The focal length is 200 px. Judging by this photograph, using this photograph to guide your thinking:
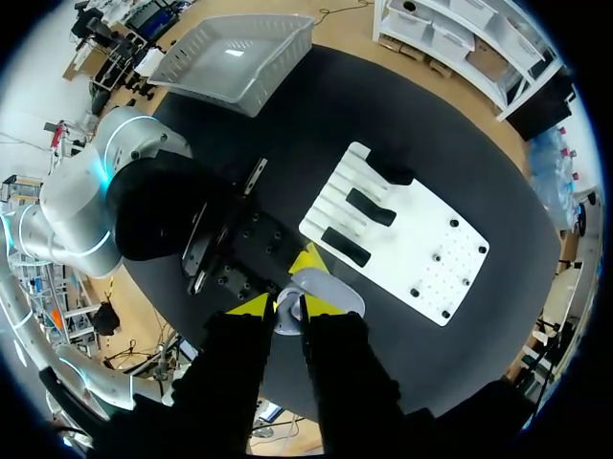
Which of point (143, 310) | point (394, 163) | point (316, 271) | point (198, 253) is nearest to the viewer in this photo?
point (316, 271)

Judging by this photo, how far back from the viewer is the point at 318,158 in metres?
0.290

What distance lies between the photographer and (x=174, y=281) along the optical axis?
338 mm

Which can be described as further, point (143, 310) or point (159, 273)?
point (143, 310)

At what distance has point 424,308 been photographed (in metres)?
0.242

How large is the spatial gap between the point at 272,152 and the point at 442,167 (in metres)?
0.275

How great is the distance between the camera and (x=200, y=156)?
33.5cm

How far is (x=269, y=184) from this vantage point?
304 mm

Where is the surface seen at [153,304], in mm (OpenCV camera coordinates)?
(-323, 188, 356)

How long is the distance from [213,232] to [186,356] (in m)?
1.113

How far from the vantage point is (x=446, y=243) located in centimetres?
23.9

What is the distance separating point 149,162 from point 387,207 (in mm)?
274

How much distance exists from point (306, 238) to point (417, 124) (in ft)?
0.855

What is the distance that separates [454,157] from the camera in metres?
0.241

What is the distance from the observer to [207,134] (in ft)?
1.096

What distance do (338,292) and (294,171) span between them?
0.736ft

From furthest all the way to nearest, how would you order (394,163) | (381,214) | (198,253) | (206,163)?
(206,163), (394,163), (381,214), (198,253)

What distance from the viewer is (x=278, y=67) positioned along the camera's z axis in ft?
0.863

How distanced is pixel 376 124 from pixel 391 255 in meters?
0.201

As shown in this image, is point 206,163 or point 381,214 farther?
point 206,163

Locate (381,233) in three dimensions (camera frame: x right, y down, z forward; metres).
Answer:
(0.121, 0.015, 0.262)

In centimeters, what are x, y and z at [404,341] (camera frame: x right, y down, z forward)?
(17.9, 19.3, 25.1)
